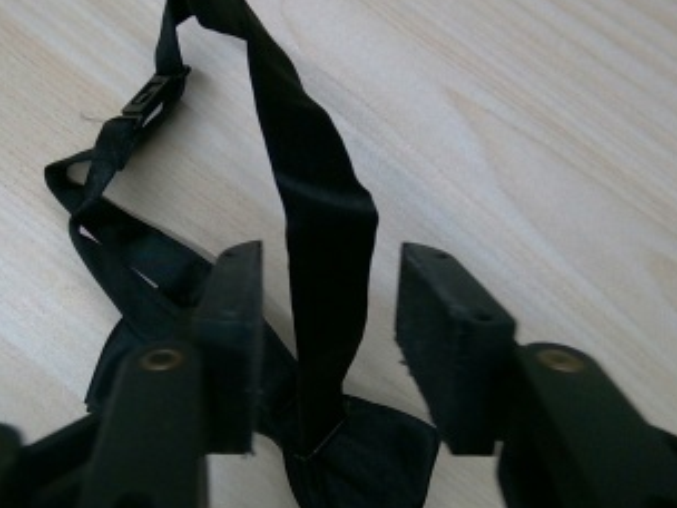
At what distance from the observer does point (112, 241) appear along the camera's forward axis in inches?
5.51

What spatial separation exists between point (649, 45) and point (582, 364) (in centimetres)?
15.6

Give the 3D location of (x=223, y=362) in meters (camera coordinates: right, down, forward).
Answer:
(-0.017, 0.016, 0.071)

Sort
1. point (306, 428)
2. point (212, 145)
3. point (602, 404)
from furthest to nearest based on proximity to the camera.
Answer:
1. point (212, 145)
2. point (306, 428)
3. point (602, 404)

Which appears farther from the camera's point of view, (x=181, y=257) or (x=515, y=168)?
(x=515, y=168)

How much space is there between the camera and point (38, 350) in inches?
5.52

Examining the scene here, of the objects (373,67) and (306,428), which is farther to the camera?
(373,67)

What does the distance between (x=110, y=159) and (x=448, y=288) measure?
11.2cm

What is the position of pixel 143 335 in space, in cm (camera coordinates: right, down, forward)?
(-5.1, 2.1, 12.1)

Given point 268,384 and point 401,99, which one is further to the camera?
point 401,99

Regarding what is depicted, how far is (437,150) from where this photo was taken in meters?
0.165

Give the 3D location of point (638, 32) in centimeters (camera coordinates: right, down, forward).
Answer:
(10.4, -7.7, 17.9)

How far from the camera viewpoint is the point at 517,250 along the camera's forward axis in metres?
0.165

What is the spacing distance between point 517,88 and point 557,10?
0.033 m

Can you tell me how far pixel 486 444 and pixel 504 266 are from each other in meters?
0.095

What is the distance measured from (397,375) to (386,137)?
7.7cm

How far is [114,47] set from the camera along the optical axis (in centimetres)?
15.3

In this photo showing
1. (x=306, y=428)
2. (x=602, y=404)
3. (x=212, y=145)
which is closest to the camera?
(x=602, y=404)

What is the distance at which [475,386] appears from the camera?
0.076m

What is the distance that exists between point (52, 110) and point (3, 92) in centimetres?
1.7

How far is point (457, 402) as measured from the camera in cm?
7.6

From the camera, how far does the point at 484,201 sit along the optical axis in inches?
6.51

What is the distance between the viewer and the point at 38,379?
5.49 inches
